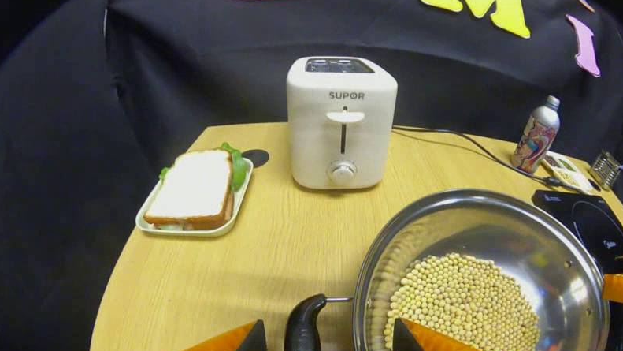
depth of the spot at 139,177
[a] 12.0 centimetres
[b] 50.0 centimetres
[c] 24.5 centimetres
b

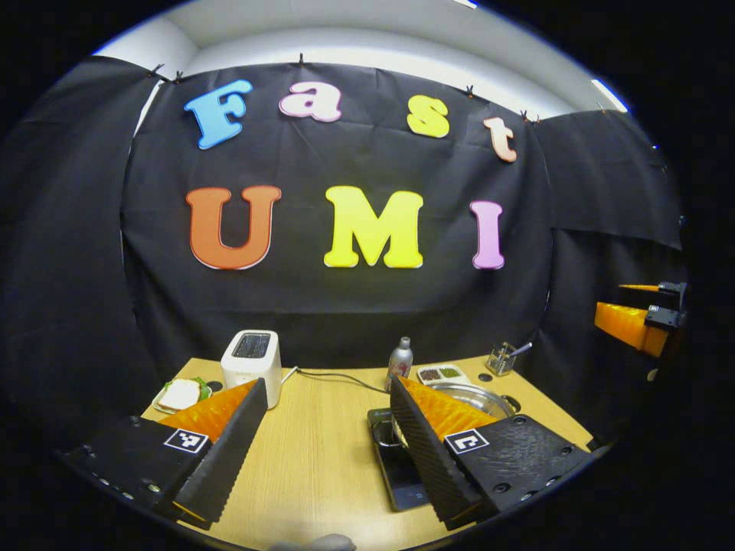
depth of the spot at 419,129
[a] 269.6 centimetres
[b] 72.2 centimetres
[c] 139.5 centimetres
b

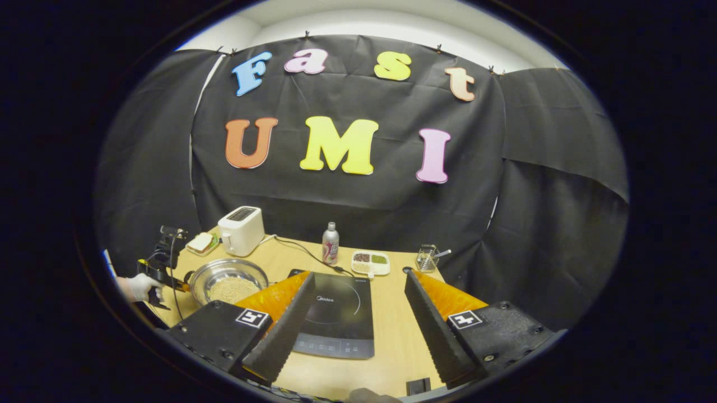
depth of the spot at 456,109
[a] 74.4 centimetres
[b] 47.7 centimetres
a

